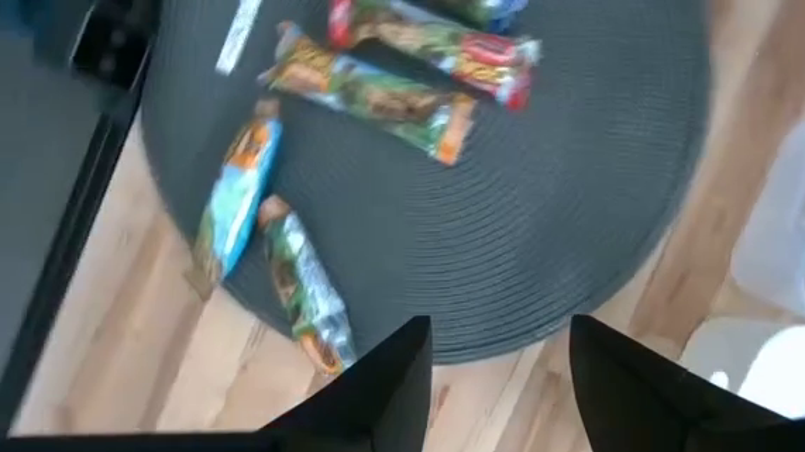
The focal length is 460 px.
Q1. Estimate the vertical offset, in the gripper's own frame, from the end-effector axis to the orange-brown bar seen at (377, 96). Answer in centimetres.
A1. 4.9 centimetres up

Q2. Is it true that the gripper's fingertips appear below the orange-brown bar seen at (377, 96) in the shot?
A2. Yes

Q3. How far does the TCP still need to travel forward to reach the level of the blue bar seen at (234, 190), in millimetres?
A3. 168 millimetres

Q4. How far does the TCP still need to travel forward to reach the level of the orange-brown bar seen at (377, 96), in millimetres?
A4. 198 millimetres

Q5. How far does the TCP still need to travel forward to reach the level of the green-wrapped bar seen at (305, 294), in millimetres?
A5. 155 millimetres

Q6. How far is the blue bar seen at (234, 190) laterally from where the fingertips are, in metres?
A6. 0.141 metres left

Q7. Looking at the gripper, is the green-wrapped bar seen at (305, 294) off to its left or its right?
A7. Left

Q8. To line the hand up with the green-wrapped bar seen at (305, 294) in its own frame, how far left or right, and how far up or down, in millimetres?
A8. 102 millimetres left, then 64 millimetres down

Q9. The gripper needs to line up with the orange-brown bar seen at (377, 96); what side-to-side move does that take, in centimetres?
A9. 5.8 centimetres left

